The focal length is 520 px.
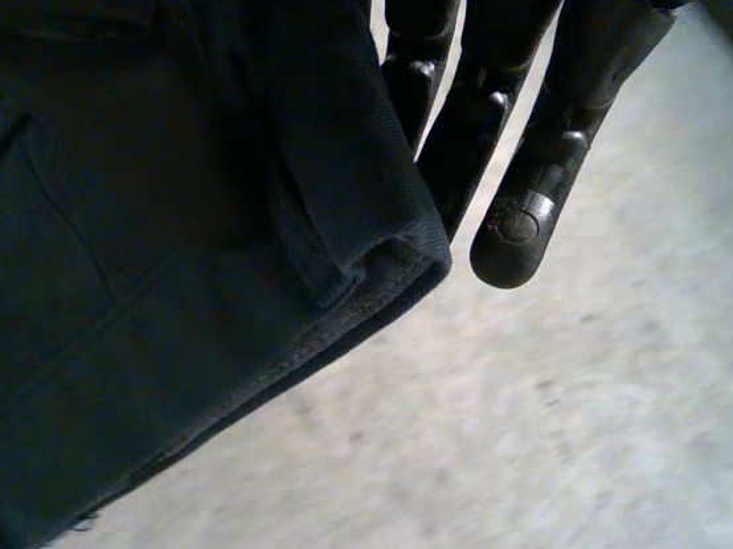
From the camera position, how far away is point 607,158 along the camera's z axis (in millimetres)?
855

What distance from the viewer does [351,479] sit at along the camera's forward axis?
53.9cm

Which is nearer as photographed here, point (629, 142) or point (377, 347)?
point (377, 347)

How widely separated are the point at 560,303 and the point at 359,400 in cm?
32.3

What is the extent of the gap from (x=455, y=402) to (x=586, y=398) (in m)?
0.19

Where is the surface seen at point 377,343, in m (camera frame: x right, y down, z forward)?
(0.013, 0.079, 0.602)

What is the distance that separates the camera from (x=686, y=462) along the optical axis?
2.300ft

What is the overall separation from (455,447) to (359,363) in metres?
0.15

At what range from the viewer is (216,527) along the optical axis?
1.567 feet

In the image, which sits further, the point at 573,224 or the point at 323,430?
the point at 573,224

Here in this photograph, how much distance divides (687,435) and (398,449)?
427 millimetres

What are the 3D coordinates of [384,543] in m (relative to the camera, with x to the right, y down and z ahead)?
(0.018, 0.273, 0.529)

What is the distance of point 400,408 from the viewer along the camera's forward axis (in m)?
0.59

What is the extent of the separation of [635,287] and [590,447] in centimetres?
25.7

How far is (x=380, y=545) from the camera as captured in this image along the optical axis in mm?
527

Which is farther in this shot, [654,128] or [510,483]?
[654,128]

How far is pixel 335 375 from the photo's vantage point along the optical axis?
22.44 inches

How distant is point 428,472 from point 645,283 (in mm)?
453

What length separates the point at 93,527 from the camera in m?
0.44

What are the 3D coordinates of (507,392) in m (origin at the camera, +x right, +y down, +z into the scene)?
(0.171, 0.143, 0.642)

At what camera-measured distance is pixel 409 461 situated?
0.57 metres
